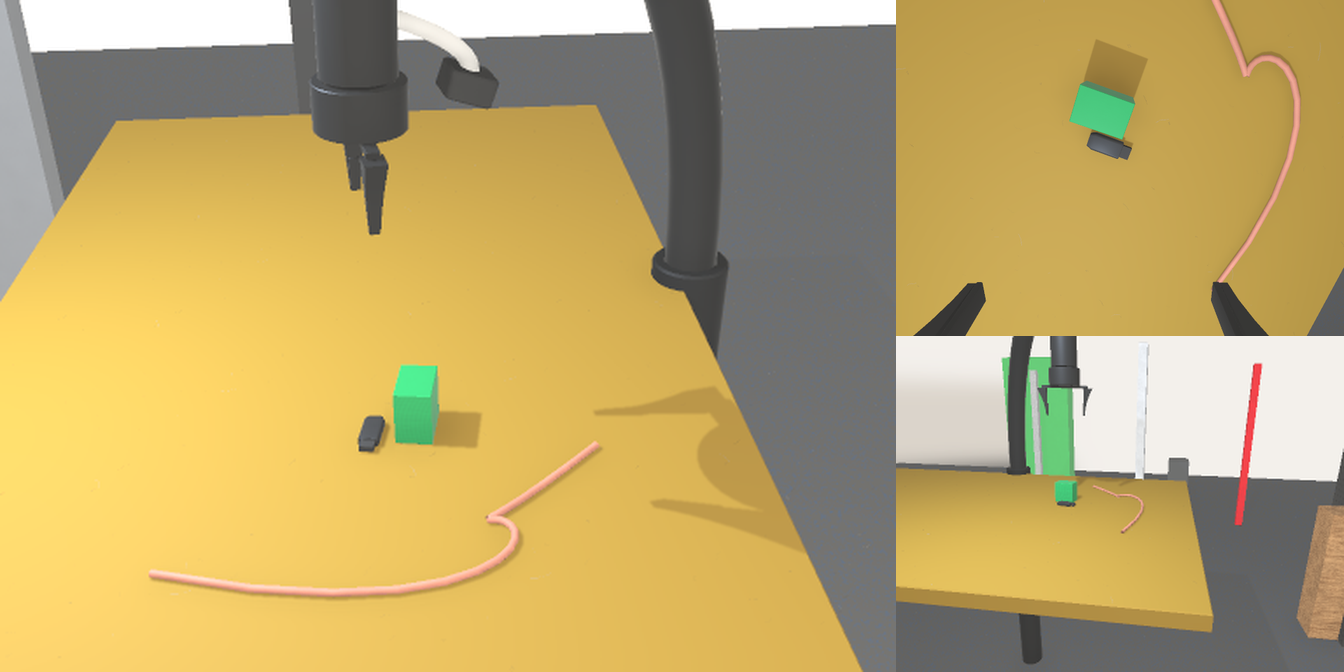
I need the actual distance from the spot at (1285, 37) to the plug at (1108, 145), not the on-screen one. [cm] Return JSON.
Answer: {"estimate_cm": 21}
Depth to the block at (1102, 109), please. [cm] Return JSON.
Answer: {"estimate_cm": 27}
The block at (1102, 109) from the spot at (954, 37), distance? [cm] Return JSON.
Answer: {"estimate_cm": 18}
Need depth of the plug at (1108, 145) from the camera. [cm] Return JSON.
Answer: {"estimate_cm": 33}
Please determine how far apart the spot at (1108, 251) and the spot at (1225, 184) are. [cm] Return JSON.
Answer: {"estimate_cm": 17}
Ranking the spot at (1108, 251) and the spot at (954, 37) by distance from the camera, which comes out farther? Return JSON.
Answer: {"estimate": "spot at (1108, 251)"}
